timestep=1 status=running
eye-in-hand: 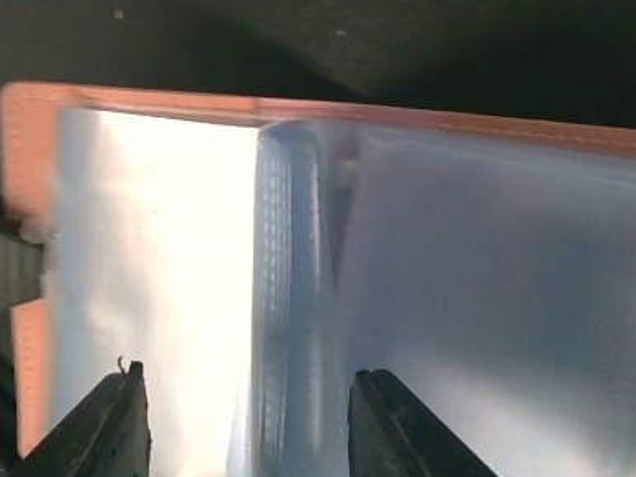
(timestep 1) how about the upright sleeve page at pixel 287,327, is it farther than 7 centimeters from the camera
yes
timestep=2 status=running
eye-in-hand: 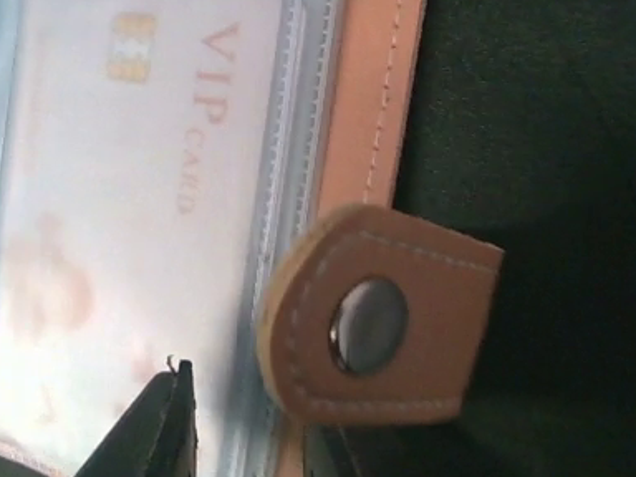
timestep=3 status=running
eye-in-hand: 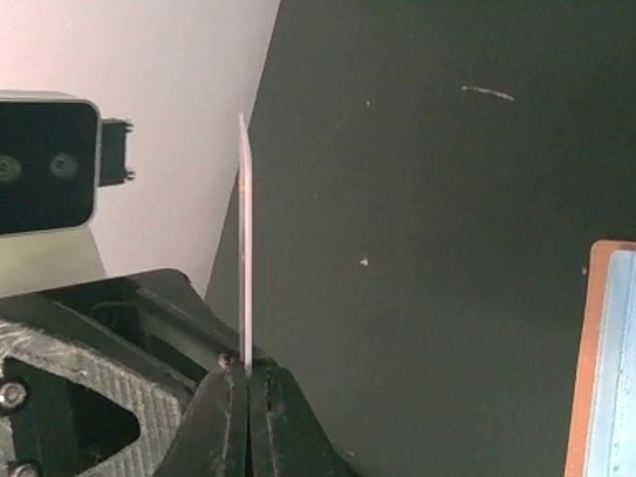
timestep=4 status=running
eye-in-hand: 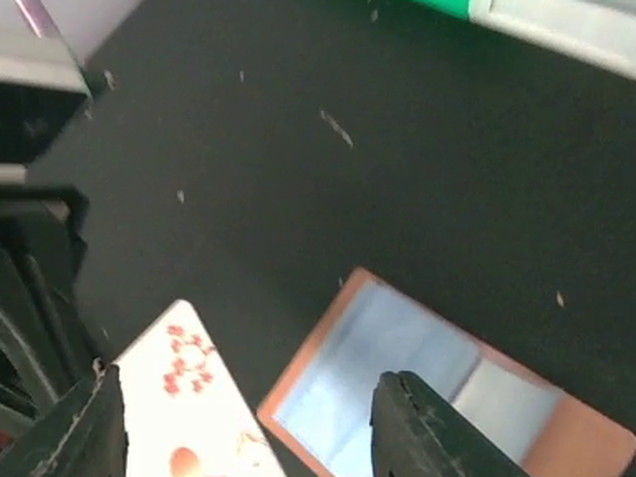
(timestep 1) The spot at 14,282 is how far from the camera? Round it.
14 centimeters
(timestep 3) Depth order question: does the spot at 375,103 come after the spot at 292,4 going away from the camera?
no
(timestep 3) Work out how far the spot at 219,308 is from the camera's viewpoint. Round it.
61 centimeters
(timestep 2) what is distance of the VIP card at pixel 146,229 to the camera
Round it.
11 centimeters
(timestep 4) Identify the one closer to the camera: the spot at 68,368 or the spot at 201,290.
the spot at 68,368
